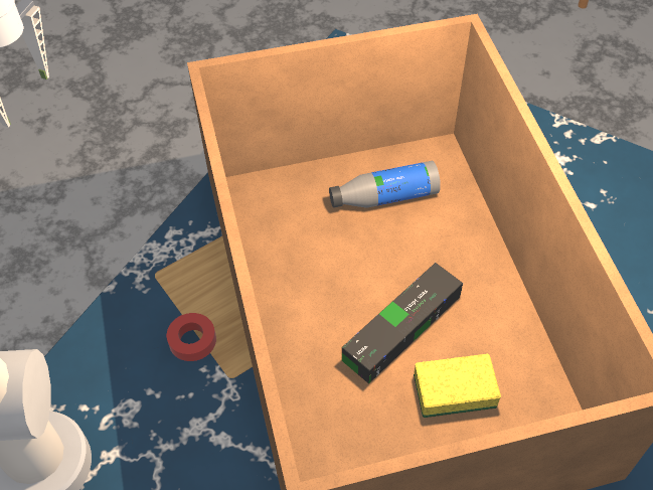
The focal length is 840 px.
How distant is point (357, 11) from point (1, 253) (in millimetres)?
1243

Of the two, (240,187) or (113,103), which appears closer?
(240,187)

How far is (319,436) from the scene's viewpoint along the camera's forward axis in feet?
3.37

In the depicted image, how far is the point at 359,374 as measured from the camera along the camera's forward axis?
1.07 meters

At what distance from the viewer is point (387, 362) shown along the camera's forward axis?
1.07 meters

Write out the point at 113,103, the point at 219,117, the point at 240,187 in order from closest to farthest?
the point at 219,117
the point at 240,187
the point at 113,103

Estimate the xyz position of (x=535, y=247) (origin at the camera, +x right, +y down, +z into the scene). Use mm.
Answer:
(271, 3, 1084)

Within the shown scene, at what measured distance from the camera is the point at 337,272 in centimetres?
117.0

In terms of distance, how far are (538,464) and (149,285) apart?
1.901ft

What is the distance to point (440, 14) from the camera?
2.54 metres

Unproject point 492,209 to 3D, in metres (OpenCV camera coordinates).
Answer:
(0.241, -0.051, 1.219)

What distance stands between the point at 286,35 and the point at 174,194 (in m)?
0.66

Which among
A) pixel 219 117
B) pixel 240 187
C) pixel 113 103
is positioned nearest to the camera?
pixel 219 117

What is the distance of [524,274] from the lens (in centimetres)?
114.3

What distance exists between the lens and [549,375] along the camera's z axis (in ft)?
3.51

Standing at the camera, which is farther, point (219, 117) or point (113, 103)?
point (113, 103)

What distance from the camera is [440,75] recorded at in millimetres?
1218

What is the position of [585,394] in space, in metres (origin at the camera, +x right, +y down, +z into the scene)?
(0.318, 0.184, 1.023)

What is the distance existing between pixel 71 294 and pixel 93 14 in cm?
100.2

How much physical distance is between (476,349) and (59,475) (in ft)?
1.75

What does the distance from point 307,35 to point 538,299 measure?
62.13 inches

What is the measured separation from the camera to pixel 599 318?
0.94 meters
